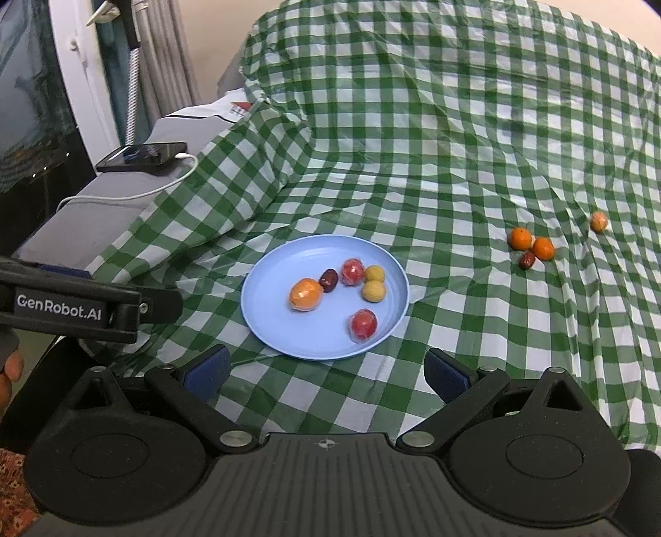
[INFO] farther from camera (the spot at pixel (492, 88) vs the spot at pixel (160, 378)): The spot at pixel (492, 88).
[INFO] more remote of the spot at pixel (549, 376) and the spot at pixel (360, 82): The spot at pixel (360, 82).
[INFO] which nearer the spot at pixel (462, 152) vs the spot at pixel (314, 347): The spot at pixel (314, 347).
